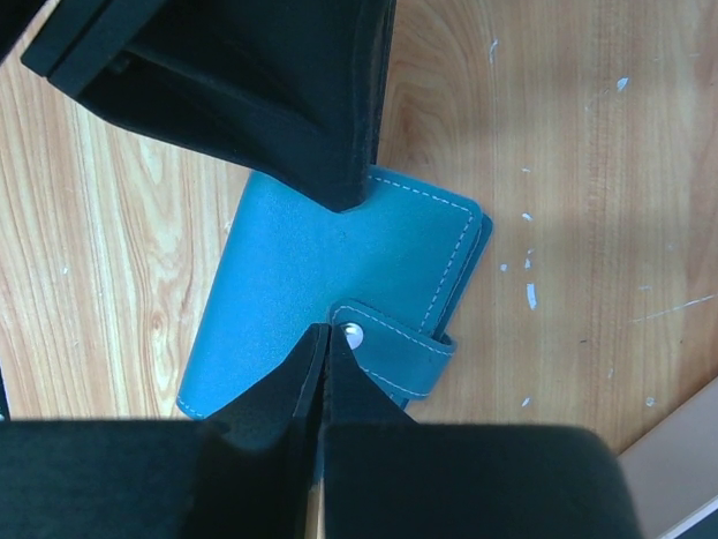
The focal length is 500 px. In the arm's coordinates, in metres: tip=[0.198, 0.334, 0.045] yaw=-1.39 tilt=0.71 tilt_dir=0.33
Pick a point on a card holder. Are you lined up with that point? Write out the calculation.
Card holder: pixel (365, 268)
Spot straight below the gripper: (339, 312)
Offset right in the image ≈ 0.011 m
Offset up in the image ≈ 0.019 m
Image right, in the arm's axes = (cos(yaw), sin(yaw)) = (cos(-1.39), sin(-1.39)) = (0.180, -0.984)
Image up, in the arm's axes = (-sin(yaw), cos(yaw)) = (0.984, 0.180)
Move = offset right · image right + offset up · image up = 0.011 · (0.180, -0.984) + 0.019 · (0.984, 0.180) = (0.021, -0.007) m
Goal = tip + move = (0.198, 0.334) + (0.021, -0.007) = (0.219, 0.327) m
Distance to move = √(0.021² + (-0.007)²) = 0.022 m
Lined up (within 0.02 m)? 0.022 ≥ 0.02, so no
